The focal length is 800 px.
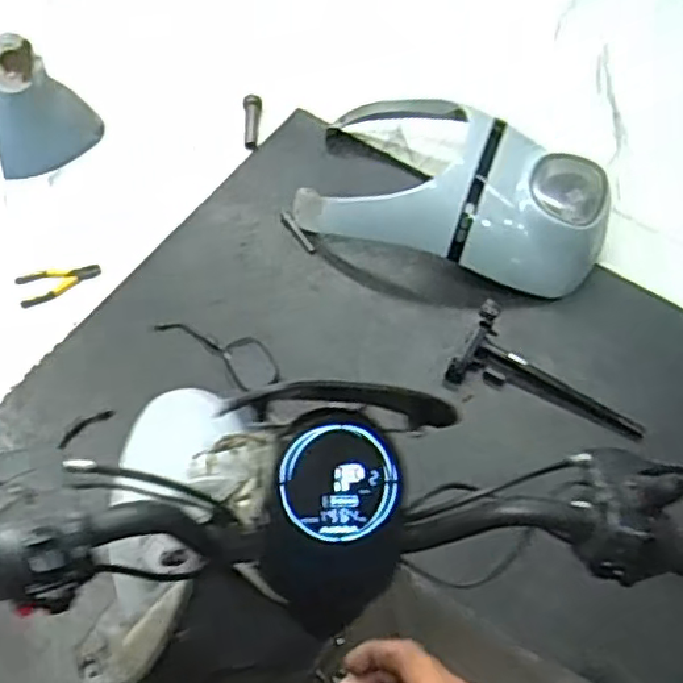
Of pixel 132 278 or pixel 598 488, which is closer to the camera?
pixel 598 488

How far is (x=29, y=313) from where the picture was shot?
1.764 meters

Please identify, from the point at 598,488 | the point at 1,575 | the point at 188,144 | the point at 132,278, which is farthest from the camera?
the point at 188,144

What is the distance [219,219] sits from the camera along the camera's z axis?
1859mm

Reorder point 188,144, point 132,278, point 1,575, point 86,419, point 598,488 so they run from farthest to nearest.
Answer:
point 188,144, point 132,278, point 86,419, point 598,488, point 1,575

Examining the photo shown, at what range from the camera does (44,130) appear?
1.846m

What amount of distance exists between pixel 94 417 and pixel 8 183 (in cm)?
68.9

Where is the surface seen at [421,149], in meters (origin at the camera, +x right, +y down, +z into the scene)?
(0.189, -0.456, 1.908)

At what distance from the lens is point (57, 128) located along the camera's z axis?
1.865 meters

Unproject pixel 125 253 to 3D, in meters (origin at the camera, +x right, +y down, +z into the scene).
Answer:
(-0.501, -0.205, 1.827)

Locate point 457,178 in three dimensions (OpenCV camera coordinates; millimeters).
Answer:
(239, -338, 1673)

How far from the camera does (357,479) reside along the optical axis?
0.565 meters

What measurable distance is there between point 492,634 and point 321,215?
103.1 centimetres

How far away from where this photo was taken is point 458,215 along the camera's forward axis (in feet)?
5.437

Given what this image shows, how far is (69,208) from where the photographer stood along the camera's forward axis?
188.2 cm

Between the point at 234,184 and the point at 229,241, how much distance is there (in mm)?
168

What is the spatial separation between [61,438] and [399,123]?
42.11 inches

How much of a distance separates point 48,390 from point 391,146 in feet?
3.240

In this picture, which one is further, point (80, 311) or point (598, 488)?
point (80, 311)

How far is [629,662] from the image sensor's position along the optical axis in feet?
4.809

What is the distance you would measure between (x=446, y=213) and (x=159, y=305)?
65.2cm

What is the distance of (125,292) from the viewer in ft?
5.819

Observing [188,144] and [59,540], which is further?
[188,144]
